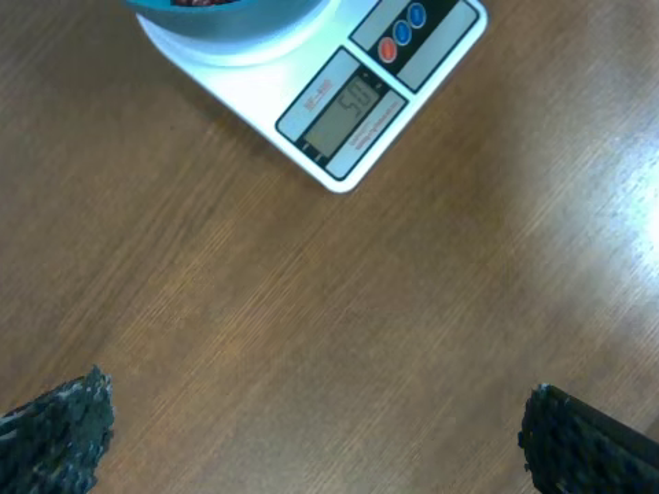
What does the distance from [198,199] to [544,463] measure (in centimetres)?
25.9

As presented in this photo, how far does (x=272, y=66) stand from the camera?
281mm

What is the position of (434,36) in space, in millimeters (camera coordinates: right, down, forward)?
(67, -134, 283)

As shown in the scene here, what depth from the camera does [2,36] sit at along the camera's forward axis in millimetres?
320

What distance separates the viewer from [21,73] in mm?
316

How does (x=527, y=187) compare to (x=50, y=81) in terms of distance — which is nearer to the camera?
(x=527, y=187)

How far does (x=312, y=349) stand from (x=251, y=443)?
7.2cm

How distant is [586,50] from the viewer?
29.5 cm

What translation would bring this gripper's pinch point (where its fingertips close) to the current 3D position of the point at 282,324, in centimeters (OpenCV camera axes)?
(-2.9, 1.7, 19.5)

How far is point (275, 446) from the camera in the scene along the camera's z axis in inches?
11.19

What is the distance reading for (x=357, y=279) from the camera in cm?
29.0

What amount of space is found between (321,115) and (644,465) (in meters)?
0.249

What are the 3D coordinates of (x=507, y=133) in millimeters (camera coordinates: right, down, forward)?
(117, -74, 293)

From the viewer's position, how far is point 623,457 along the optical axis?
6.9 cm

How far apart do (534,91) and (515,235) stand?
0.097 metres

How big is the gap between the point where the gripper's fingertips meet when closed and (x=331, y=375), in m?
0.197

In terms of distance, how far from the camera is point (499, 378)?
0.920ft

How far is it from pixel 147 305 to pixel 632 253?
31.6 cm

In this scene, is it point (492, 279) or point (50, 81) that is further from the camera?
point (50, 81)

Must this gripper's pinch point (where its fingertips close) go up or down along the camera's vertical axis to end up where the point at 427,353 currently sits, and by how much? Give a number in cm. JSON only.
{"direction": "down", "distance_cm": 3.4}

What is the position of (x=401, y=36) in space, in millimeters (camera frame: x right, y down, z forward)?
(46, -134, 282)

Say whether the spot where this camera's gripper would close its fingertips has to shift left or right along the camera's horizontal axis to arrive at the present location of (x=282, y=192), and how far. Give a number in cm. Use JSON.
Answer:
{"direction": "left", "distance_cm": 3.0}

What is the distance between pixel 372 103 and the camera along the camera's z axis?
0.924ft

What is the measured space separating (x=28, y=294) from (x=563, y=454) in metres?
0.333
